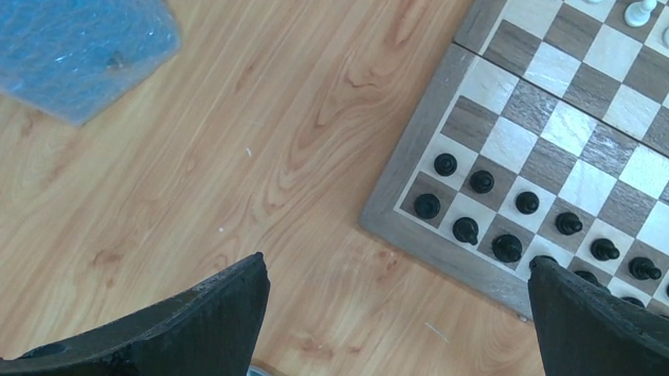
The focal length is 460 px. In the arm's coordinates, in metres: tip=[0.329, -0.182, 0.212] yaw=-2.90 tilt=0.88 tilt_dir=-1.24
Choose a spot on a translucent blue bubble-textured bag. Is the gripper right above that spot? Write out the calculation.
Translucent blue bubble-textured bag: pixel (61, 31)
Spot straight below the gripper: (422, 235)
Error right in the image ~ -0.212 m
Error up in the image ~ 0.121 m
Image right, in the arm's axes = (cos(yaw), sin(yaw)) = (cos(-2.90), sin(-2.90)) = (-0.971, -0.239)
Image up, in the arm's axes = (-sin(yaw), cos(yaw)) = (0.239, -0.971)
Move = error right * image right + error up * image up = -0.212 * (-0.971, -0.239) + 0.121 * (0.239, -0.971) = (0.235, -0.067) m
Target = tip + move = (0.329, -0.182) + (0.235, -0.067) = (0.564, -0.249) m
Length of the move = sqrt(0.235**2 + (-0.067)**2) = 0.244 m
Lined up (within 0.02 m)? 0.244 >= 0.02, so no
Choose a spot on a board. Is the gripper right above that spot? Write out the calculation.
Board: pixel (600, 123)
Spot straight below the gripper: (422, 235)
Error right in the image ~ 0.121 m
Error up in the image ~ 0.078 m
Image right, in the arm's axes = (cos(yaw), sin(yaw)) = (cos(-2.90), sin(-2.90)) = (-0.971, -0.239)
Image up, in the arm's axes = (-sin(yaw), cos(yaw)) = (0.239, -0.971)
Move = error right * image right + error up * image up = 0.121 * (-0.971, -0.239) + 0.078 * (0.239, -0.971) = (-0.099, -0.105) m
Target = tip + move = (0.329, -0.182) + (-0.099, -0.105) = (0.230, -0.287) m
Length of the move = sqrt((-0.099)**2 + (-0.105)**2) = 0.144 m
Lined up (within 0.02 m)? 0.144 >= 0.02, so no
